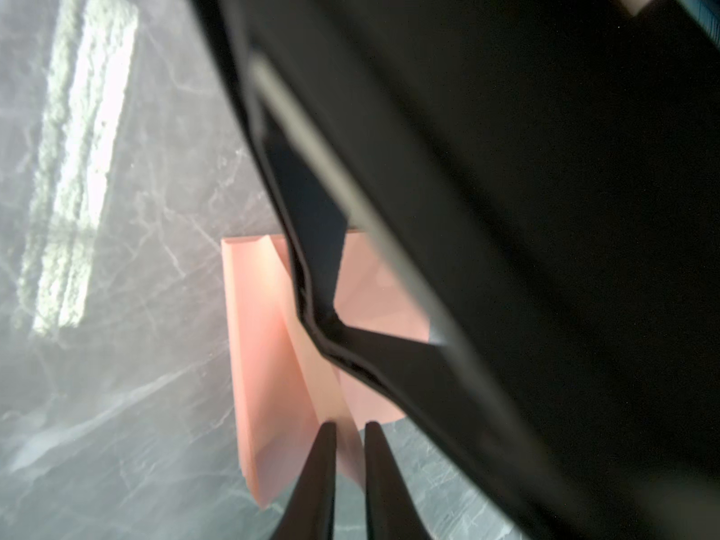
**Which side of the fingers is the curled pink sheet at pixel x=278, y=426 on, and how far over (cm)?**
left by 2.6 cm

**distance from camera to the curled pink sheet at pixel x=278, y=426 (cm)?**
10.2 cm

